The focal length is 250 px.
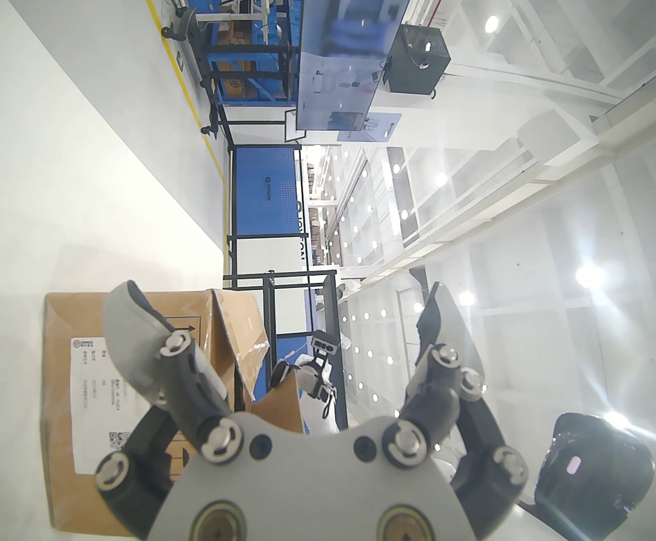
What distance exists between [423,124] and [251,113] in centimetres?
245.0

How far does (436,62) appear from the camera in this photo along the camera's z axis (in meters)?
2.67

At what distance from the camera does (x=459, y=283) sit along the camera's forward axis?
4781 mm

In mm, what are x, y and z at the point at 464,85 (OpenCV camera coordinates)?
(2046, -2583, 3152)

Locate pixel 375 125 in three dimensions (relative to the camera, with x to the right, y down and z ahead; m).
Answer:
(0.885, -2.129, 3.420)

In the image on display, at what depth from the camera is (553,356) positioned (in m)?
3.46

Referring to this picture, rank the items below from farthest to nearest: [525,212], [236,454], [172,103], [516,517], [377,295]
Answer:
1. [377,295]
2. [525,212]
3. [172,103]
4. [516,517]
5. [236,454]

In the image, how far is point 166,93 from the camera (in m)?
1.69

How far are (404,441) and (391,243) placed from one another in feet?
19.93

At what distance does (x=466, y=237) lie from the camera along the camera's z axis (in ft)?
15.85

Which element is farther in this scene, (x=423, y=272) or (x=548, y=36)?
(x=423, y=272)

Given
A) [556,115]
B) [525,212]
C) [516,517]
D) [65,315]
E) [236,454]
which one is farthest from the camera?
[525,212]

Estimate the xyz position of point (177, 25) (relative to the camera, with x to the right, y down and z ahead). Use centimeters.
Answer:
(-102.1, -186.6, 167.1)

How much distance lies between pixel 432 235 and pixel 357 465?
539.2 cm

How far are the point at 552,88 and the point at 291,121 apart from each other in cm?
373.2

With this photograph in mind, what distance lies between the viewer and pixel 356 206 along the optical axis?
20.652ft

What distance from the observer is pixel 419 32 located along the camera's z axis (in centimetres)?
260.4

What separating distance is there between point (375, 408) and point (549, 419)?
3523mm

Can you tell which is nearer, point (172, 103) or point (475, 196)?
point (172, 103)

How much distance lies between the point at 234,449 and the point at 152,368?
1.73 inches

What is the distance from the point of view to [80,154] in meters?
0.26

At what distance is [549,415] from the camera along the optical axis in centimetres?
330.5
